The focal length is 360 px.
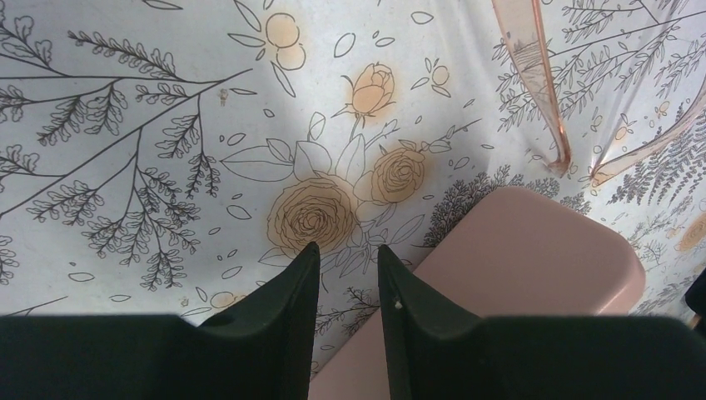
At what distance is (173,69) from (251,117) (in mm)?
26

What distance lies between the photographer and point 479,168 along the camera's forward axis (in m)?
0.174

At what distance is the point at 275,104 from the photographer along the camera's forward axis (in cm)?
12.1

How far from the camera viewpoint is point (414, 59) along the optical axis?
0.437 feet

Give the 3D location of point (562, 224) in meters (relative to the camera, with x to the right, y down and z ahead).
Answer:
(0.078, 0.008, 0.134)

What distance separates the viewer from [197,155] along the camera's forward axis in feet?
0.389

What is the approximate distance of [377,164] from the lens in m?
0.149

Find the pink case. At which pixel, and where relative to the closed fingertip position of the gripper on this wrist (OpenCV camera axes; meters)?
(533, 251), offset (0.070, -0.001, -0.014)

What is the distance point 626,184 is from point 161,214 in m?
0.271

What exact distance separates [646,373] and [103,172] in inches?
5.20

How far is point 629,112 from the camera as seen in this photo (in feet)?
0.656

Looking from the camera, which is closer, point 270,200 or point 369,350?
point 270,200

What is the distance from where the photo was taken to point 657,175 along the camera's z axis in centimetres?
24.5

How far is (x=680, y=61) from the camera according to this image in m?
0.196

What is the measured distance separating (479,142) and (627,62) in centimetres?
9.3

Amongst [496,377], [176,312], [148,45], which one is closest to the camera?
[496,377]

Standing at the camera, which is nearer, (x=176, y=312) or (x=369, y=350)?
(x=176, y=312)

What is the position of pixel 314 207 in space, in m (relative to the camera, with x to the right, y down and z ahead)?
(-0.017, 0.002, 0.147)
